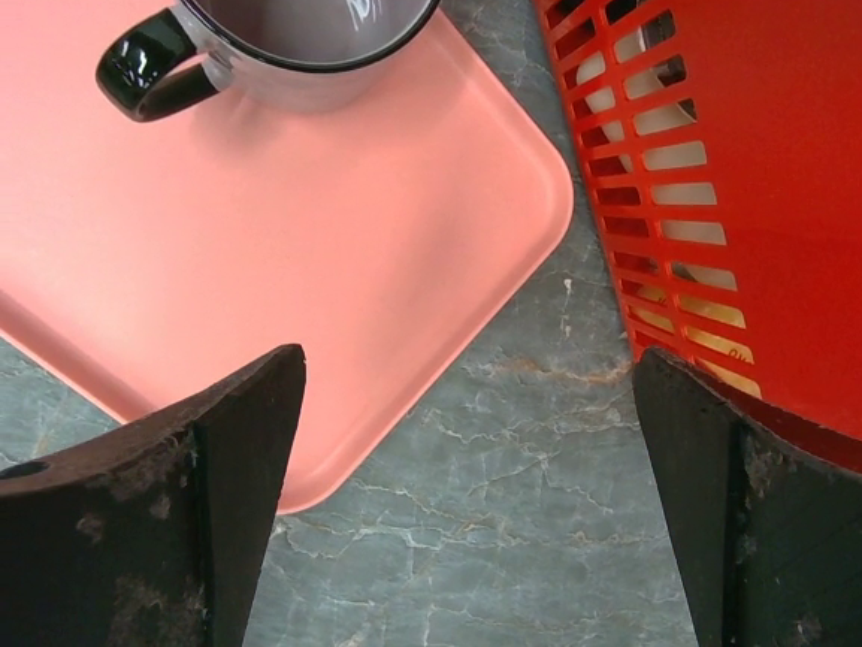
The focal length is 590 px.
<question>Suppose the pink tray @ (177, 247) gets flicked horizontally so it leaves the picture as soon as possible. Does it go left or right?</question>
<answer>left</answer>
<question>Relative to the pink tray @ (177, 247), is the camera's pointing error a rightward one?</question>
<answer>yes</answer>
